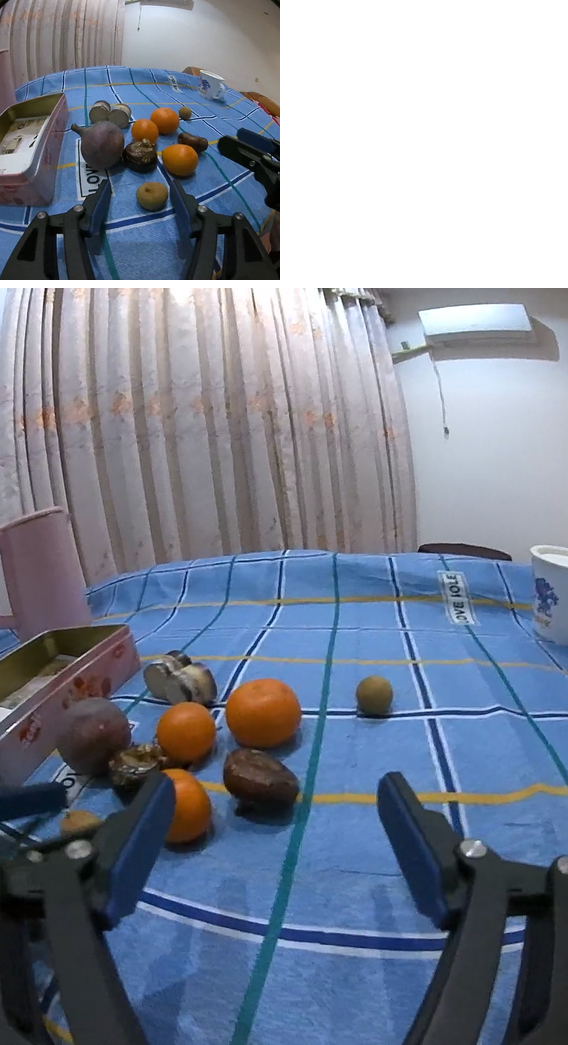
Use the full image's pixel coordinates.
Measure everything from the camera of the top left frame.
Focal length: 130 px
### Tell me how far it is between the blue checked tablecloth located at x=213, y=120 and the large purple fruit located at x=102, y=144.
roughly 25.8 centimetres

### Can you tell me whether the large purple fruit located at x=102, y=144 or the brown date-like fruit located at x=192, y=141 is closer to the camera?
the large purple fruit

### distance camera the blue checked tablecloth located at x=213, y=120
roughly 26.9 centimetres

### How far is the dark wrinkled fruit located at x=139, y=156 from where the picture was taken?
roughly 13.4 centimetres

